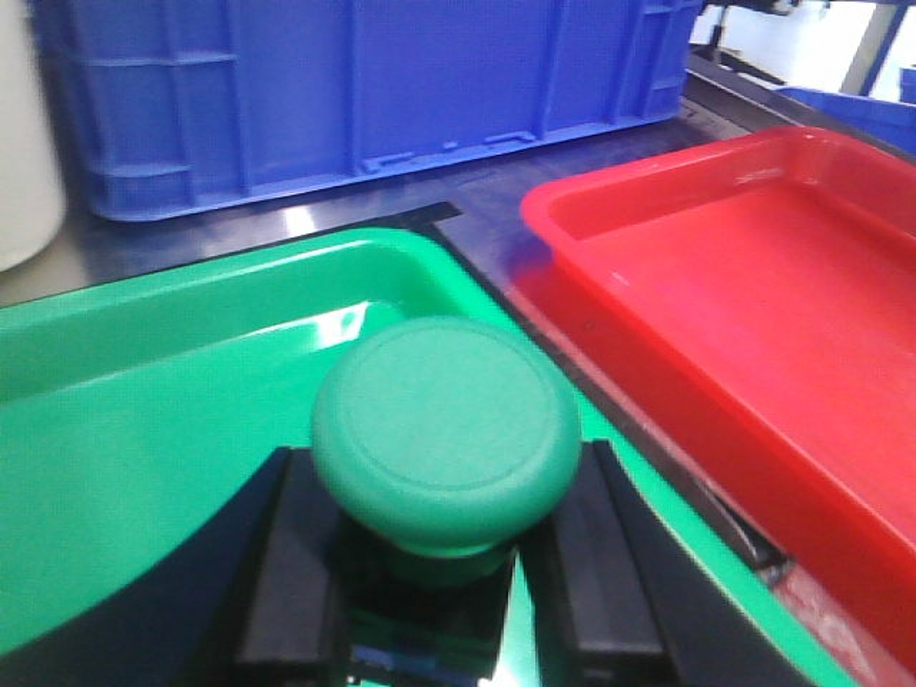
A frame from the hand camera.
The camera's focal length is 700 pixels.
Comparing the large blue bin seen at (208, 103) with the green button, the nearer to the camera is the green button.
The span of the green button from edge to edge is 3.3 centimetres.
